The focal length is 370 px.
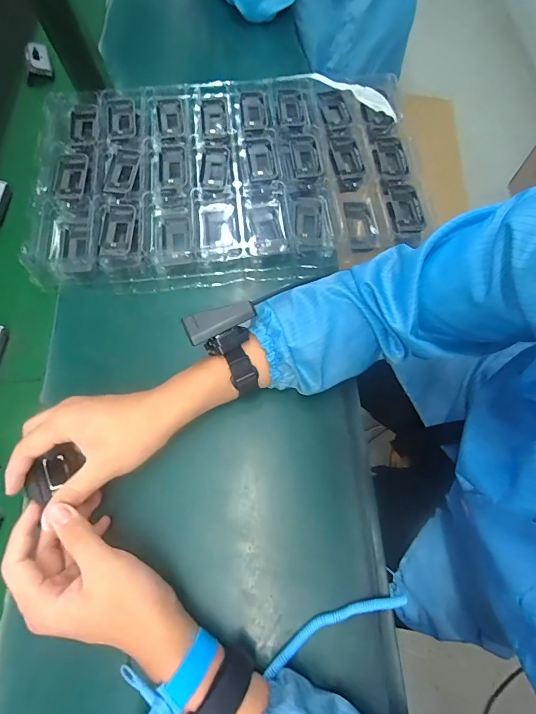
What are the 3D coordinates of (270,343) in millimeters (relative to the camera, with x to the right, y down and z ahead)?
(2, -14, 369)

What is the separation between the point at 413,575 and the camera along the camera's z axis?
1.570 ft

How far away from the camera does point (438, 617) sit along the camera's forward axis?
475mm

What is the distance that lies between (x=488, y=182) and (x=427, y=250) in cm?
166.5

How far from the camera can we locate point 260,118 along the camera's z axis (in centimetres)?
53.4

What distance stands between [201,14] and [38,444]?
87.2cm

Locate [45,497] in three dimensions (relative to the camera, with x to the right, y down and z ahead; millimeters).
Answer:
(-201, 127, 335)

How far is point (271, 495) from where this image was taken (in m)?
0.38

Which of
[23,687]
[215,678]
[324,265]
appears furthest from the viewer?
[324,265]

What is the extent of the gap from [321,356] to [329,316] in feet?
0.13

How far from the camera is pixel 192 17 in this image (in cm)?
75.2

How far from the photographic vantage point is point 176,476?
1.256 ft

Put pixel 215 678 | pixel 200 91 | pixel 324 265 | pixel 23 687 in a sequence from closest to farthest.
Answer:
pixel 215 678 < pixel 23 687 < pixel 324 265 < pixel 200 91

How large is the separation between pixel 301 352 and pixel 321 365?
27 mm

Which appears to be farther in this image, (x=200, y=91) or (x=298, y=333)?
(x=200, y=91)

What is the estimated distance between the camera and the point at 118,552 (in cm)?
30.3

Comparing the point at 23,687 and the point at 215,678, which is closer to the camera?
the point at 215,678

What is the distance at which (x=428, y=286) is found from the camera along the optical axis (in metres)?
0.33

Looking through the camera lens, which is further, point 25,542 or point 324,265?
point 324,265

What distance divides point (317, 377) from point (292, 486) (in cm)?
11.6

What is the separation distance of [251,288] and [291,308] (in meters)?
0.11

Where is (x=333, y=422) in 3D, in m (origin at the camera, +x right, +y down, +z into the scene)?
(0.073, 0.073, 0.411)

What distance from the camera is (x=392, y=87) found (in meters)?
0.56
